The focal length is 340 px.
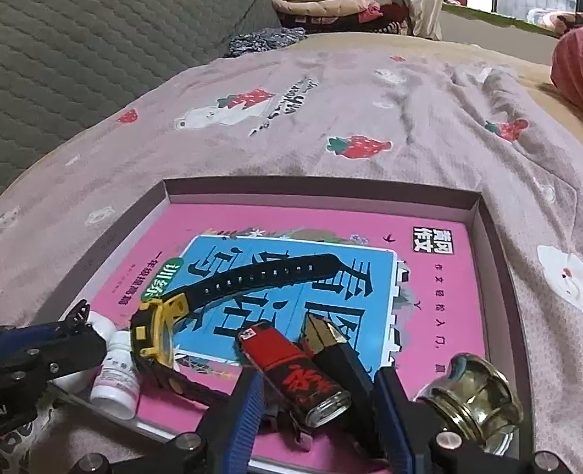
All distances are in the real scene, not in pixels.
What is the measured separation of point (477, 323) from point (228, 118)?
449mm

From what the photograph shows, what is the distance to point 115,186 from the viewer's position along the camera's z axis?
38.1 cm

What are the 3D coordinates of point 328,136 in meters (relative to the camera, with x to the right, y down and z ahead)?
(0.042, -0.123, 0.395)

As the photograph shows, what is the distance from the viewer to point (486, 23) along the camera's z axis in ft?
6.11

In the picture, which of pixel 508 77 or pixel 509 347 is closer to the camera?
pixel 509 347

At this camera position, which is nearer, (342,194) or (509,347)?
(509,347)

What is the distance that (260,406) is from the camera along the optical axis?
0.10 m

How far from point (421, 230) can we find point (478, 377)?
0.539 feet

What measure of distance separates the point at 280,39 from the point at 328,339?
133.2 cm

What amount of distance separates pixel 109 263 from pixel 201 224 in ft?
0.29

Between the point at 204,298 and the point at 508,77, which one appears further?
the point at 508,77

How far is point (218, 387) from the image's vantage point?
16.4 cm

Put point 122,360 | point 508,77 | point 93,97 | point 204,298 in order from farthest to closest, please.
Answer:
point 93,97 → point 508,77 → point 204,298 → point 122,360

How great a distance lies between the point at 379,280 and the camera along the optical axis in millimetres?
215

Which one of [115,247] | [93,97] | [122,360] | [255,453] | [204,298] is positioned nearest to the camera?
[255,453]

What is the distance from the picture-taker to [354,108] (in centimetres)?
46.1

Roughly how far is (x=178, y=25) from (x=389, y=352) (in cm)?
114.3

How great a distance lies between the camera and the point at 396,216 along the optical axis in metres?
0.27

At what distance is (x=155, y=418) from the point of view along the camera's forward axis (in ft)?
0.50

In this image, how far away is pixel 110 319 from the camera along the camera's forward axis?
21.7 cm

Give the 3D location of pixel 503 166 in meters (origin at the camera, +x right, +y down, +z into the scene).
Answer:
(0.237, -0.090, 0.326)

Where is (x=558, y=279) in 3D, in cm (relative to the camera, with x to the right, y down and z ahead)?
(19.9, 2.4, 19.3)

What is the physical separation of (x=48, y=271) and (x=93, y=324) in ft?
0.47
